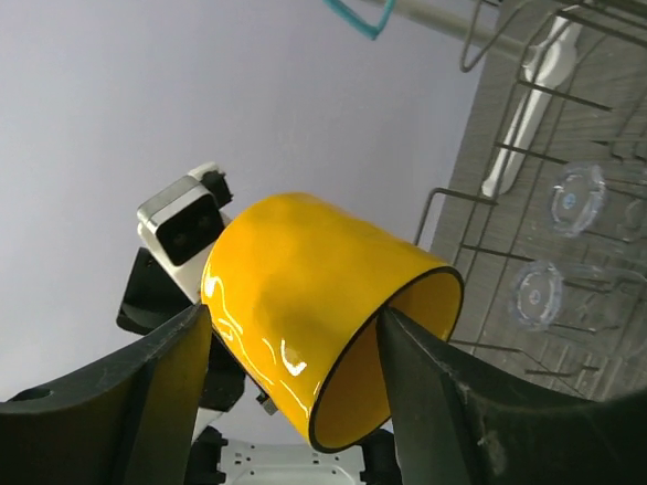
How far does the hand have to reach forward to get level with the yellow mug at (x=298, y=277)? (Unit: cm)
1.2 cm ahead.
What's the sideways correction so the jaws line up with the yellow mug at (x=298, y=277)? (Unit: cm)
Just about 0.2 cm right.
